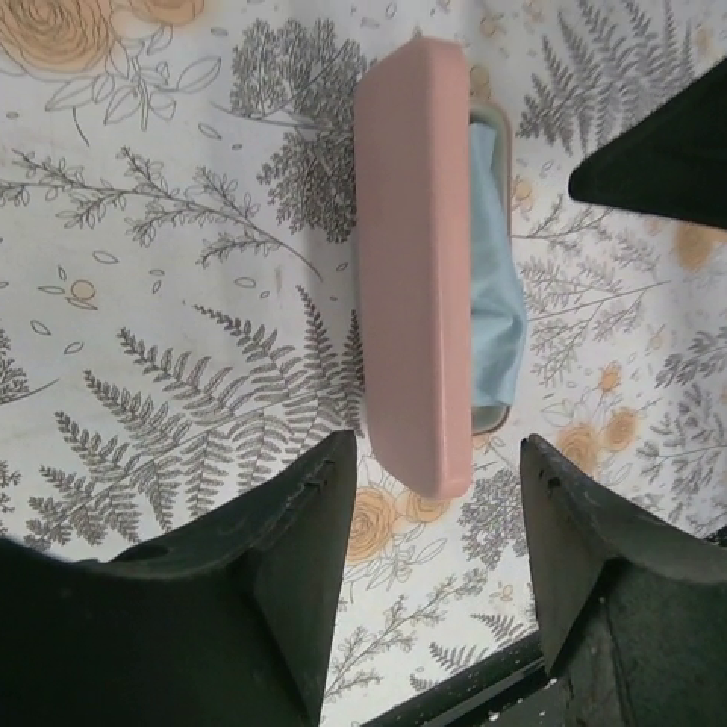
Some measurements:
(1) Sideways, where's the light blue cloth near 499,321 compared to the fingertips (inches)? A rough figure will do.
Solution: Right 1 inch.
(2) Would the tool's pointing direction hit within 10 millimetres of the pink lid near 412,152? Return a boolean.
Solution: False
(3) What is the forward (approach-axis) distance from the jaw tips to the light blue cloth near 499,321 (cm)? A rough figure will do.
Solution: Around 13 centimetres.
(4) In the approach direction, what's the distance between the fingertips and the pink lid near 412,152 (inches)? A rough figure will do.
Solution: Around 4 inches.
